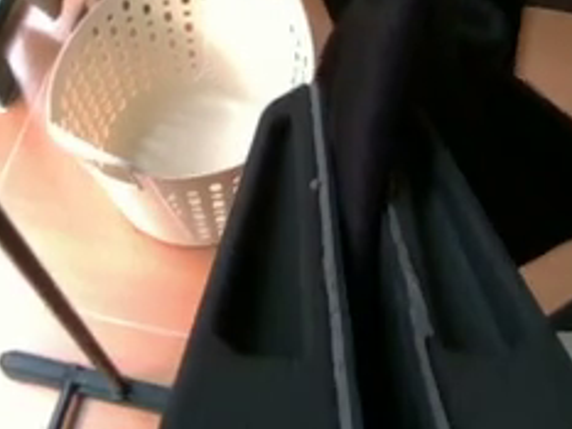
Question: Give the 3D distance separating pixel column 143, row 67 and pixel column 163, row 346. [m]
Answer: About 0.46 m

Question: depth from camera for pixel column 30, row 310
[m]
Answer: About 1.34 m

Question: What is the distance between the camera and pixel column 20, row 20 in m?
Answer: About 1.60 m

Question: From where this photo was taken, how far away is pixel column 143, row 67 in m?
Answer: About 1.32 m

